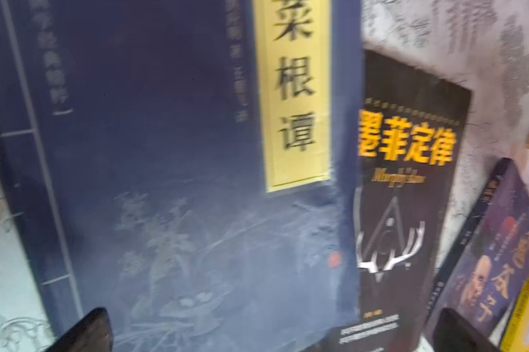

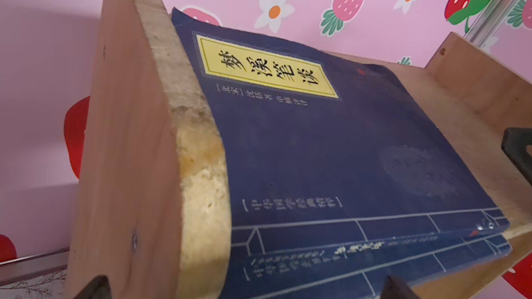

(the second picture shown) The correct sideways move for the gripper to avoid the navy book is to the left.
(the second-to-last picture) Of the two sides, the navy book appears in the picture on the left.
